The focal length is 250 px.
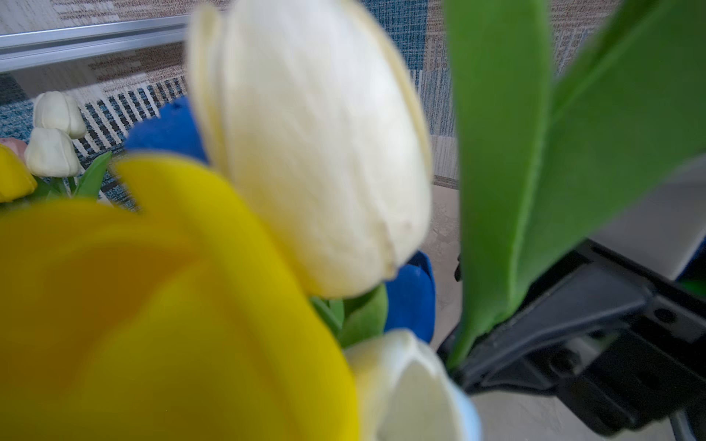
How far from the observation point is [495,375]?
10.5 cm

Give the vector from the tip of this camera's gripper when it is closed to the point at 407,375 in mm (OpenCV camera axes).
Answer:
(13, -23, -49)

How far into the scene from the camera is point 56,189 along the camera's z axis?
0.23 meters

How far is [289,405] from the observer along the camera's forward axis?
36 mm

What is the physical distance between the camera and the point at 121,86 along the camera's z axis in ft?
1.26

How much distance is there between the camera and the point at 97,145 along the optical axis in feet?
1.24

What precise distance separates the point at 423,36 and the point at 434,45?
0.03 metres

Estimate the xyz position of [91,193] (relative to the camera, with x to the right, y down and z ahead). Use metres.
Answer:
(-0.264, -0.019, 0.264)

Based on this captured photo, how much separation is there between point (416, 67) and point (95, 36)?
57.1 cm

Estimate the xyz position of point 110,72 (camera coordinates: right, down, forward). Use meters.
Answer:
(-0.341, -0.196, 0.369)

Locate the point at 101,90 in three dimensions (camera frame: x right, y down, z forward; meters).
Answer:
(-0.351, -0.169, 0.365)

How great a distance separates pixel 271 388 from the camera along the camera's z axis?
0.04m

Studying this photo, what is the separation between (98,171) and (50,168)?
0.05 m

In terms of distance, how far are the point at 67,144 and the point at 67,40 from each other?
0.528ft

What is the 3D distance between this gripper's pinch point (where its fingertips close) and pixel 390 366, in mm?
56

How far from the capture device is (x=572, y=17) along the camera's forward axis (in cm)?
41.3

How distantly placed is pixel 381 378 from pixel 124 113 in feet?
1.73

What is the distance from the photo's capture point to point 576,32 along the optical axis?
41.9 centimetres

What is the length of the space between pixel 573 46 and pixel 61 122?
2.385 ft

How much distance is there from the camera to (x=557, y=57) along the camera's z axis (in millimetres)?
447
